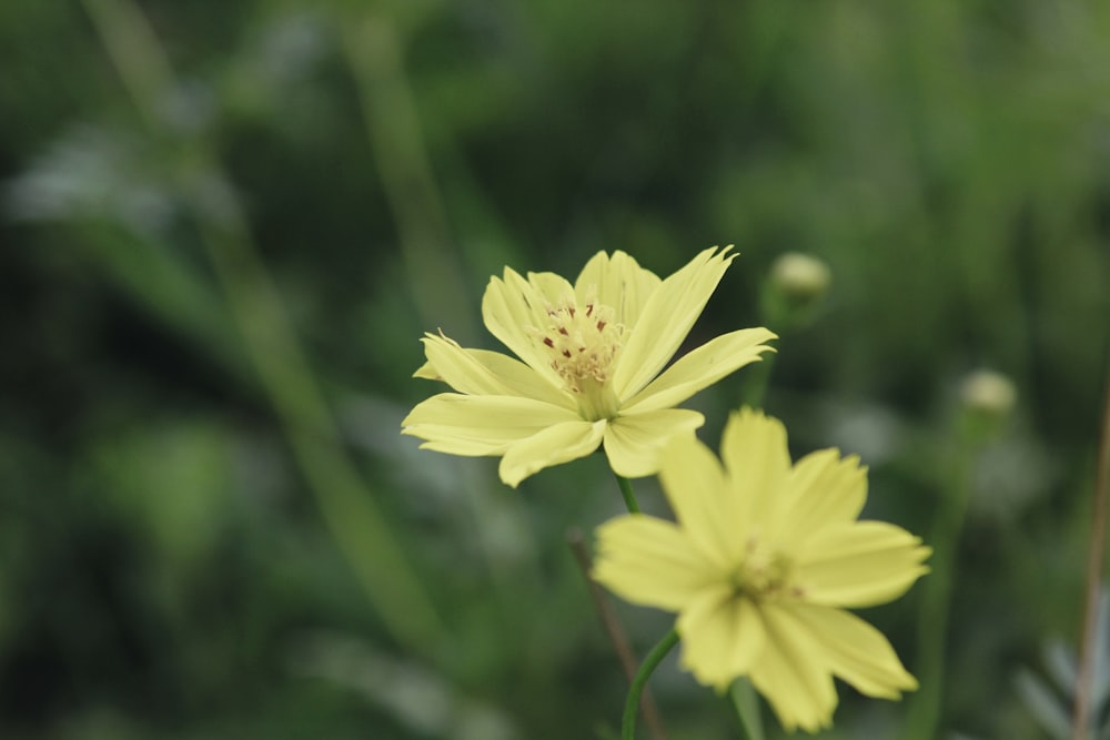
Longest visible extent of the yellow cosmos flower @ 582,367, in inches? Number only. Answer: 2.1
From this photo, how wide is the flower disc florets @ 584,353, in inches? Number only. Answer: 0.4
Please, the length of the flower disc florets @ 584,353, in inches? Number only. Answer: 0.7
